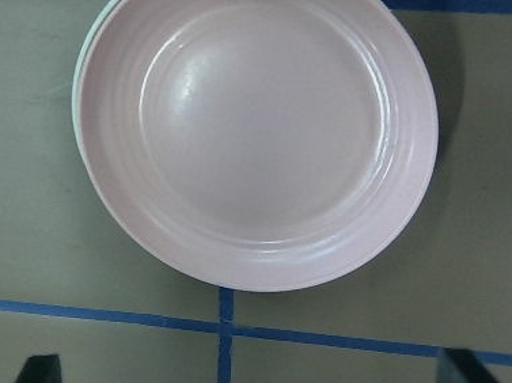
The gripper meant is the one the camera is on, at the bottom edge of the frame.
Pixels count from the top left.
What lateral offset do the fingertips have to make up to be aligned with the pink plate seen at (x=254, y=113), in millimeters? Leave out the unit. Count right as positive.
21
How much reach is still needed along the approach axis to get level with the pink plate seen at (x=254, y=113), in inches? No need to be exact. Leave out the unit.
9
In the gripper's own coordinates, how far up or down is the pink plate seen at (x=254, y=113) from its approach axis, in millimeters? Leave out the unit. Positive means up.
50
